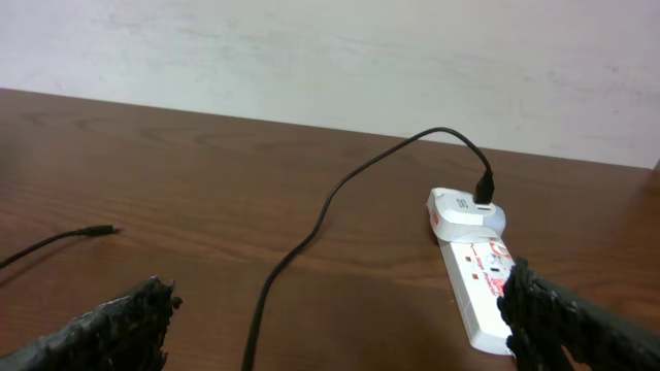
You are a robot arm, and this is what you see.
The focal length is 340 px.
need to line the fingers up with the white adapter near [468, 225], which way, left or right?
right

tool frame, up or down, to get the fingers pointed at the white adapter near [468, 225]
down

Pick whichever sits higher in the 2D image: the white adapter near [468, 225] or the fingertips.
the white adapter near [468, 225]

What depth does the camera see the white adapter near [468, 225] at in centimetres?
32.4 centimetres

